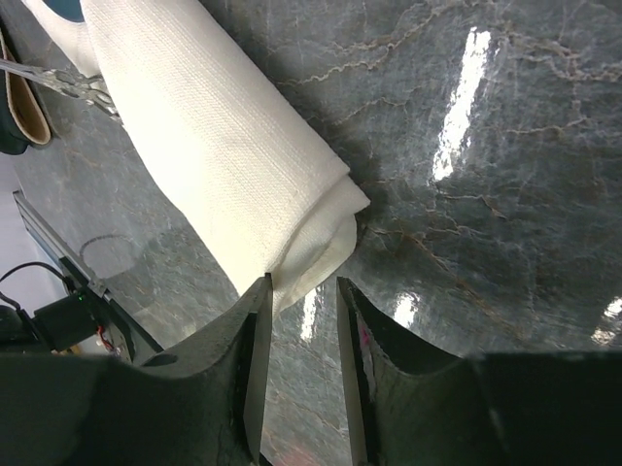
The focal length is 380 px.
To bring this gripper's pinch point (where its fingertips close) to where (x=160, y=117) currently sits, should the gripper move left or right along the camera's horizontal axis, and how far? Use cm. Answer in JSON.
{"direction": "left", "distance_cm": 5.9}

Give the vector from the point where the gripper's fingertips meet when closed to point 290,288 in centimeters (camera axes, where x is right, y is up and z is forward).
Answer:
(-0.6, -0.2, 0.6)

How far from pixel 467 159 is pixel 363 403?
73 millimetres

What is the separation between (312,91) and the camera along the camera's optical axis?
0.14 meters

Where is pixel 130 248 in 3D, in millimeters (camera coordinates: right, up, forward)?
(-159, -13, 338)

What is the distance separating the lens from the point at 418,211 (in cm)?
12.7

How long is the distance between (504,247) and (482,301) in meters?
0.02

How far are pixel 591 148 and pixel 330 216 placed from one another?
0.07m

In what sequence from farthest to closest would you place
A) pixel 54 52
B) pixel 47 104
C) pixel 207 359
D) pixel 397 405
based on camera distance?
pixel 47 104 → pixel 54 52 → pixel 207 359 → pixel 397 405

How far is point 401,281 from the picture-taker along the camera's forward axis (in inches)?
5.61

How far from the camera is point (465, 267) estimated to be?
0.403 feet

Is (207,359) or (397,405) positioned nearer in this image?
(397,405)

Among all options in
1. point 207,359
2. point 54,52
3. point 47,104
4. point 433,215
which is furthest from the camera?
point 47,104

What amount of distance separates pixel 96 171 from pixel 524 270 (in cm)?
33.2

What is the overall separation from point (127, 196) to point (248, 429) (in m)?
0.26

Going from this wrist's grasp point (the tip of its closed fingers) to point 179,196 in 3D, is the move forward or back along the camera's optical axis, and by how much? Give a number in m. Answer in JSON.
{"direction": "forward", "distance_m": 0.023}

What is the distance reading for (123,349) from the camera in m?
0.47

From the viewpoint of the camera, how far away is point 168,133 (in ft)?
0.51

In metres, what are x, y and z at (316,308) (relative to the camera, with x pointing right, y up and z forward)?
(0.003, -0.036, 0.185)

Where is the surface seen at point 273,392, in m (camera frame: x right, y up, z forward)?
(-0.024, -0.106, 0.252)

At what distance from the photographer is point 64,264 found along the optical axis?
1.754 feet

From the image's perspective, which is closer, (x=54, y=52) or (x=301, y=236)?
(x=301, y=236)

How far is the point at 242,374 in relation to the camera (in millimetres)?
81

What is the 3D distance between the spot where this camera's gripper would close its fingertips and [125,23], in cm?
12.6

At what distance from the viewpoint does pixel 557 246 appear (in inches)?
4.00

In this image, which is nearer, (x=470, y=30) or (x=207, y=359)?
(x=207, y=359)

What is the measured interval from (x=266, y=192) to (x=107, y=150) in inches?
8.57
